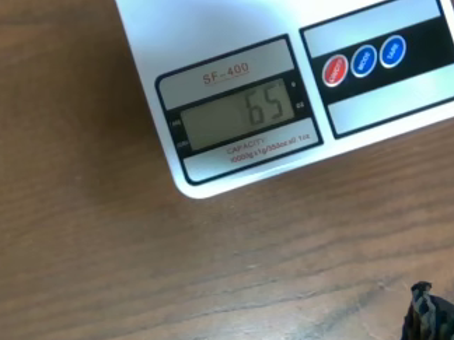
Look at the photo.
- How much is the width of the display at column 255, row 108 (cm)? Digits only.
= 1.9
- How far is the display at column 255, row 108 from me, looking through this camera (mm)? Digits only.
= 217
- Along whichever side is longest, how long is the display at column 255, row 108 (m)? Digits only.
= 0.051
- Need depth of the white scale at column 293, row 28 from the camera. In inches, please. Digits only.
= 8.5
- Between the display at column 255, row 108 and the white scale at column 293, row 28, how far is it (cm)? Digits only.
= 4.2
